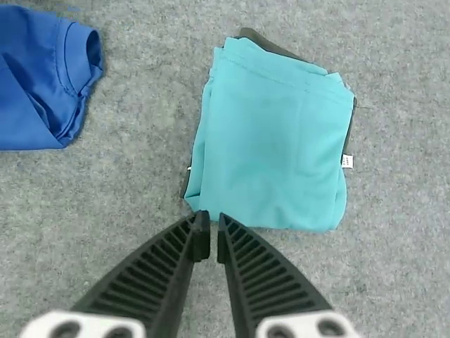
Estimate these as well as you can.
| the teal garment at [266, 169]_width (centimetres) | 14.0 |
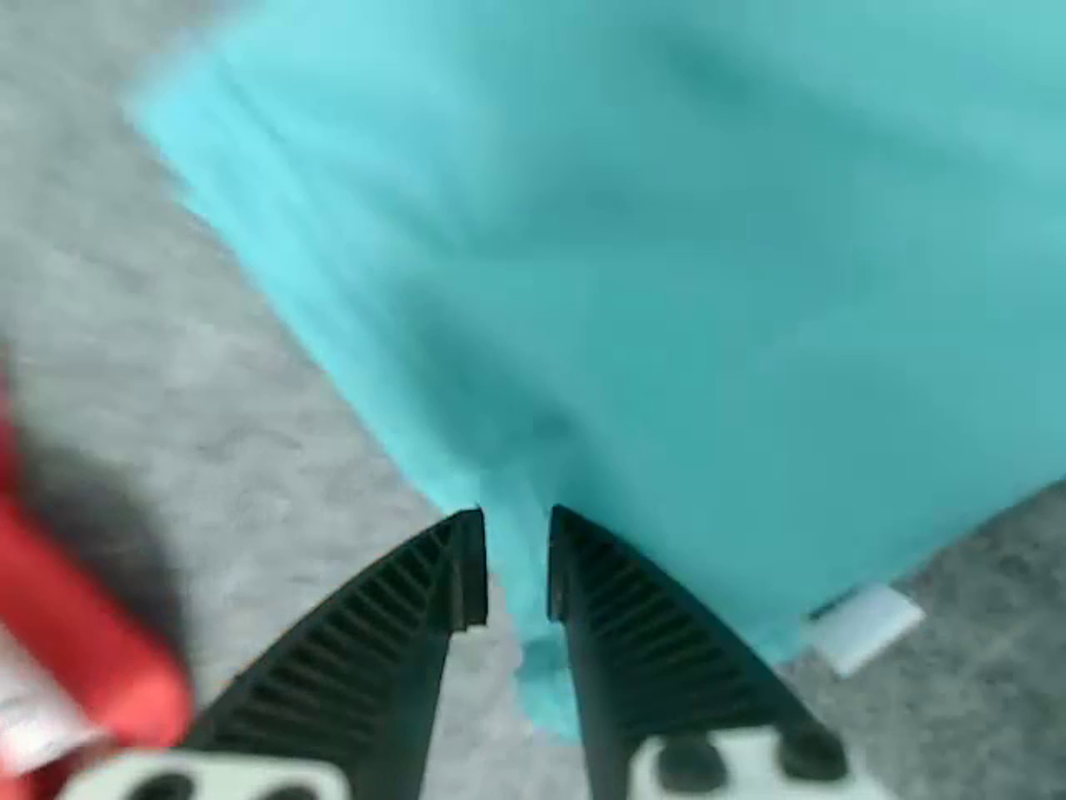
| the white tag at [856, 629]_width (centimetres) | 1.9 |
